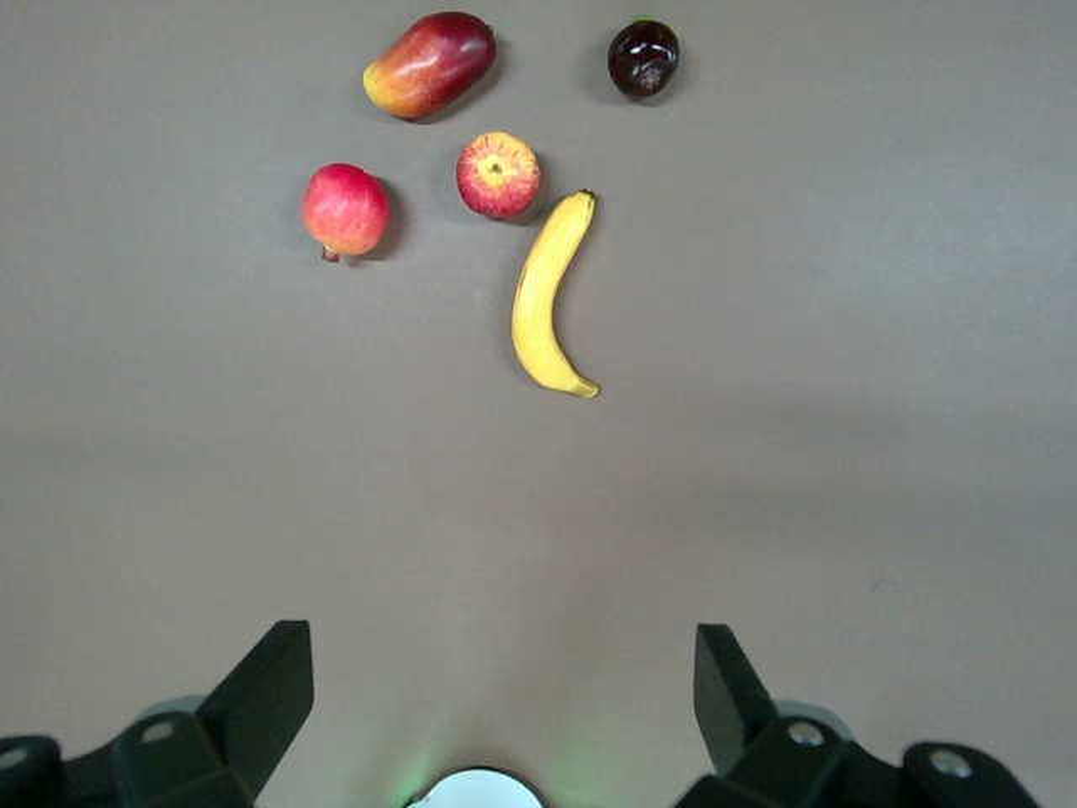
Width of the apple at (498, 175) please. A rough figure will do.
3 in
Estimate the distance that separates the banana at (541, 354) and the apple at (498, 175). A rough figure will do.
6 in
